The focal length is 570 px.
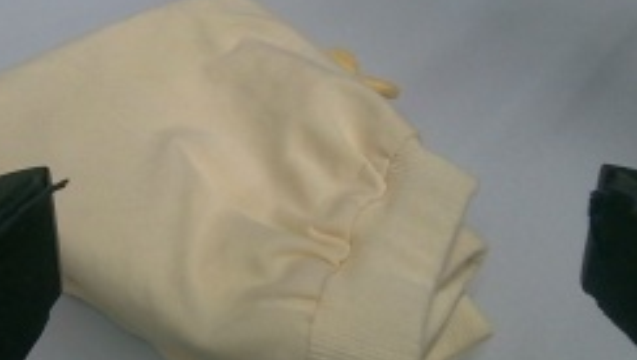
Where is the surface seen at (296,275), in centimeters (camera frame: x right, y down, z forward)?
(-0.7, 2.7, 16.6)

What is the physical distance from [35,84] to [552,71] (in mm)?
294

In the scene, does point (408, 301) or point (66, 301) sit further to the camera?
point (66, 301)

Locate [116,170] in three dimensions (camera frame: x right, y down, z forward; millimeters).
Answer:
(-70, -3, 190)

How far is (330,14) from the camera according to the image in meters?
0.342

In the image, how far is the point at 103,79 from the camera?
224 mm

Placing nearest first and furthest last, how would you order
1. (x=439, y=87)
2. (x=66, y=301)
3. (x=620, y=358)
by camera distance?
(x=66, y=301) < (x=620, y=358) < (x=439, y=87)

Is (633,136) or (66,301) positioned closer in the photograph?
(66,301)

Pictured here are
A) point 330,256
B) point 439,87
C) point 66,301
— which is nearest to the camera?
point 330,256

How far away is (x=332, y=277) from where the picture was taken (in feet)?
0.543

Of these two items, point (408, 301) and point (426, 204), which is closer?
point (408, 301)

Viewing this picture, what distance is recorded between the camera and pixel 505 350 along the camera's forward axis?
23.4cm

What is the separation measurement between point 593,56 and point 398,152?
237 mm

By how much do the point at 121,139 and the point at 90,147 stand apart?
0.013 metres

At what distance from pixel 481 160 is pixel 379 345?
0.168 meters

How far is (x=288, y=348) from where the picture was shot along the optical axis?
150mm

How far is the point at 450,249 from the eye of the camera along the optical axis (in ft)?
0.615

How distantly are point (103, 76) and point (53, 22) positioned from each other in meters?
0.087

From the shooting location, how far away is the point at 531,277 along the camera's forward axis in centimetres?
25.9

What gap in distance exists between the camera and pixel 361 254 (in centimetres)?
17.6

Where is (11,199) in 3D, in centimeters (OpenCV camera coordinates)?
(-4.2, 0.3, 7.4)

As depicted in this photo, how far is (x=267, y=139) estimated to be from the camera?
22.1 centimetres

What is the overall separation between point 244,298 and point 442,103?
19.4 cm
